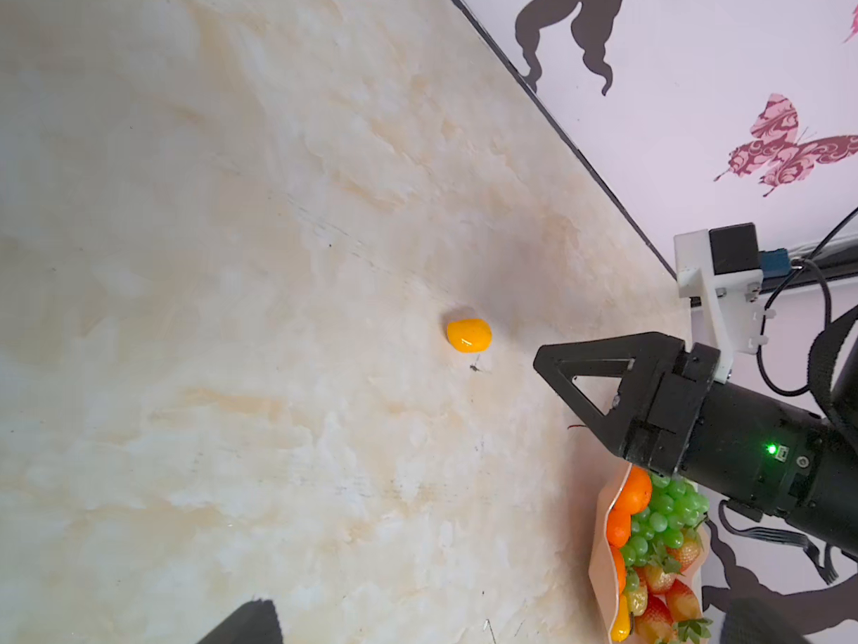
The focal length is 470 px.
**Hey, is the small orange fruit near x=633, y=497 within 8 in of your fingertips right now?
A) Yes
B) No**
B) No

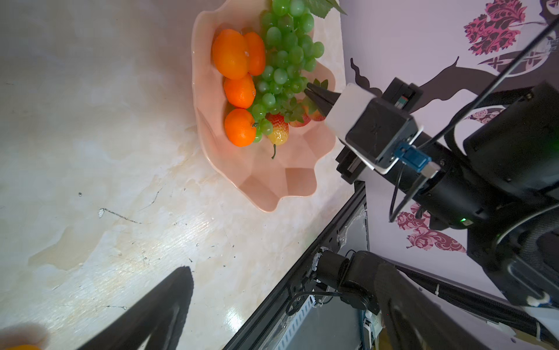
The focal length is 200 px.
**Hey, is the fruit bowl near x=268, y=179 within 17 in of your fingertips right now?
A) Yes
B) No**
A) Yes

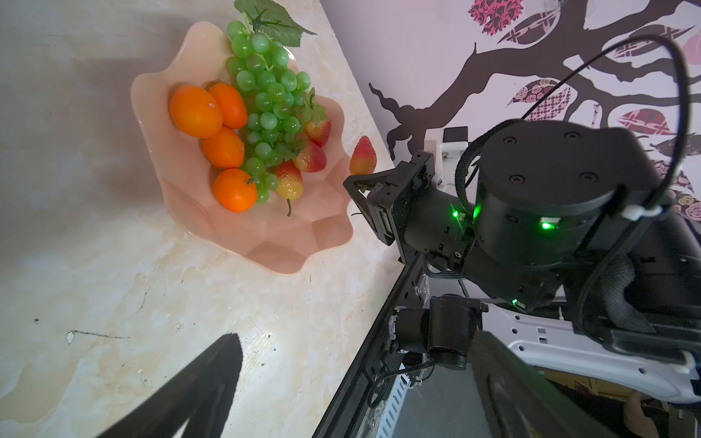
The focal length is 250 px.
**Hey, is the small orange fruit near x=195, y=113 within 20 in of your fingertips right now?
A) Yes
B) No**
A) Yes

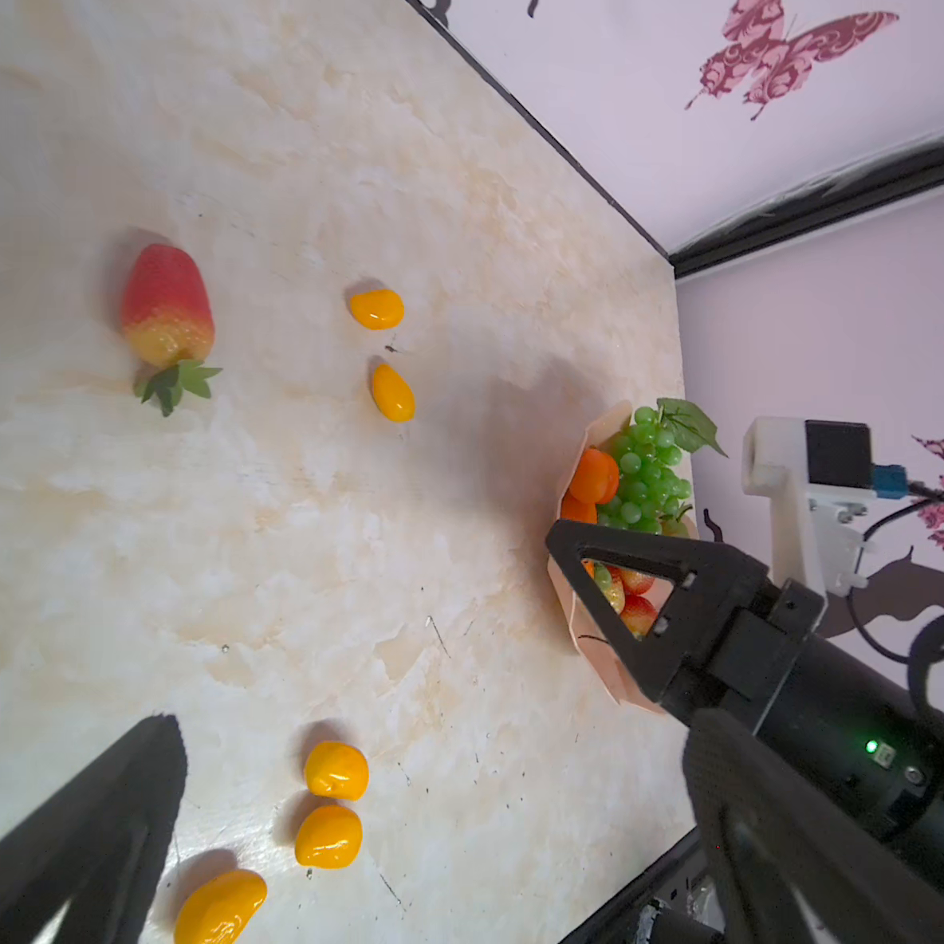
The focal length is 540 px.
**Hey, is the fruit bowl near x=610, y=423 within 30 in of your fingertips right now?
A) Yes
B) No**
A) Yes

